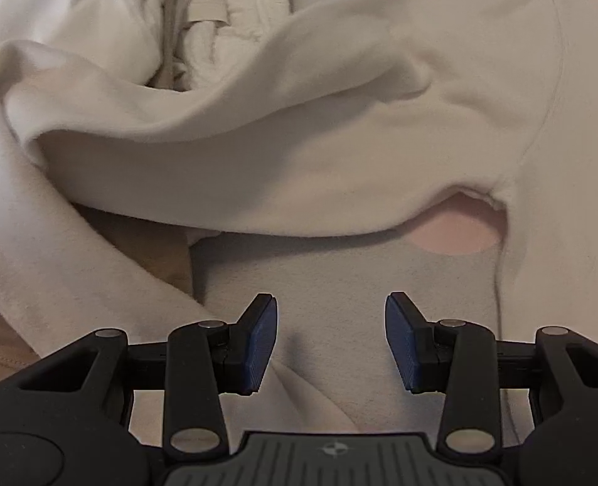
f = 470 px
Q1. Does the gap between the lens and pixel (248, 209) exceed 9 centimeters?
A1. yes

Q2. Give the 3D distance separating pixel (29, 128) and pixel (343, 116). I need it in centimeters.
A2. roughly 15.0 centimeters

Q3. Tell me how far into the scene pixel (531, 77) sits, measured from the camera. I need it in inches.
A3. roughly 8.6 inches

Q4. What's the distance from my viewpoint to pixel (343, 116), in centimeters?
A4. roughly 23.1 centimeters

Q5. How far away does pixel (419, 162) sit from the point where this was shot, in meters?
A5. roughly 0.220 meters

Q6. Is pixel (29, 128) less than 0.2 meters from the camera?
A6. yes

